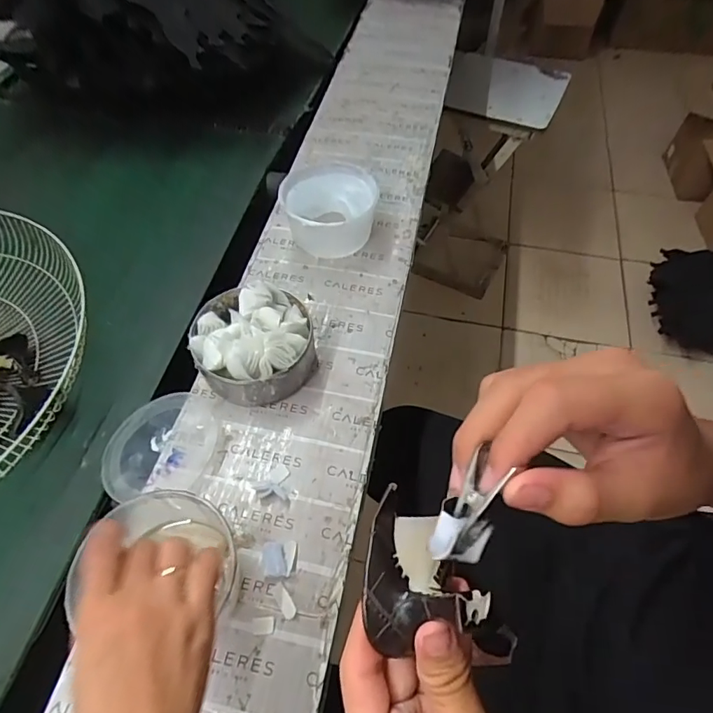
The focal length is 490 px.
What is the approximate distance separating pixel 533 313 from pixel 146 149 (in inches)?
50.79

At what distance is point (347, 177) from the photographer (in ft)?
2.04

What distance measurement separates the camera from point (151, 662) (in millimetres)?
250

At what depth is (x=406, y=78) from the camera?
0.87 m

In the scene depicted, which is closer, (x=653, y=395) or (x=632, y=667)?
(x=653, y=395)

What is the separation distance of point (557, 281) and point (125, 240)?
1.49 meters

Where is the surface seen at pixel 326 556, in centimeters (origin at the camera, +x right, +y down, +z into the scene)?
(-2.5, 17.1, 42.1)

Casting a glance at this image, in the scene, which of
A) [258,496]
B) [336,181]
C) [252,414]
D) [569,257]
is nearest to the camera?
[258,496]

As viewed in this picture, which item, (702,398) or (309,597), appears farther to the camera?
(702,398)

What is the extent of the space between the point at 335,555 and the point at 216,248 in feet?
1.40

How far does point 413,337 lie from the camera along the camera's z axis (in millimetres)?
1623

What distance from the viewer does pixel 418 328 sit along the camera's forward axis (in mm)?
1638

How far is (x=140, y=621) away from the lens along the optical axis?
0.839 ft

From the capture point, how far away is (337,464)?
46.6cm

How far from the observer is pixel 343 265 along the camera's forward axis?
0.61m

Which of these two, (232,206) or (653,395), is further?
(232,206)

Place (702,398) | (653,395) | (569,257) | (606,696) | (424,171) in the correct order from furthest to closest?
(569,257), (702,398), (424,171), (606,696), (653,395)

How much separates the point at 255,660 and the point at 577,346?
1.52 m

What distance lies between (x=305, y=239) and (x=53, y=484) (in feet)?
1.26

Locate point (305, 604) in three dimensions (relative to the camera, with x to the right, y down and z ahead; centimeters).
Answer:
(-4.2, 20.1, 40.0)

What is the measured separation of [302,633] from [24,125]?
0.98 meters

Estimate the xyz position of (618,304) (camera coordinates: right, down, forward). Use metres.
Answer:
(0.888, -0.177, 1.670)

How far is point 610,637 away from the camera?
0.32m
